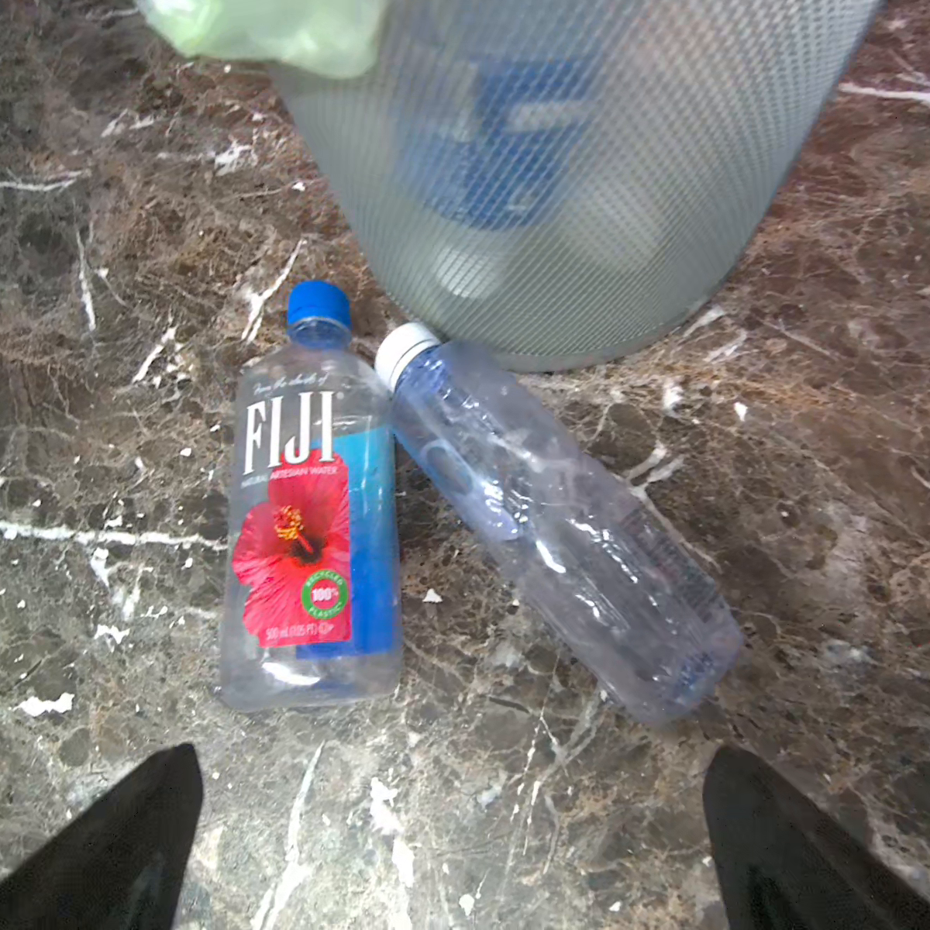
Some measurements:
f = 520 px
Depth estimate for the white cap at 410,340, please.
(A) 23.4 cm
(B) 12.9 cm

A

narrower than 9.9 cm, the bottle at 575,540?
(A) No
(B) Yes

B

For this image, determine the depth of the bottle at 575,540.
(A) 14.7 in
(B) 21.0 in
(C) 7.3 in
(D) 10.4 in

C

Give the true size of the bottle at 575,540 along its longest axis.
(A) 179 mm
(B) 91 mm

A

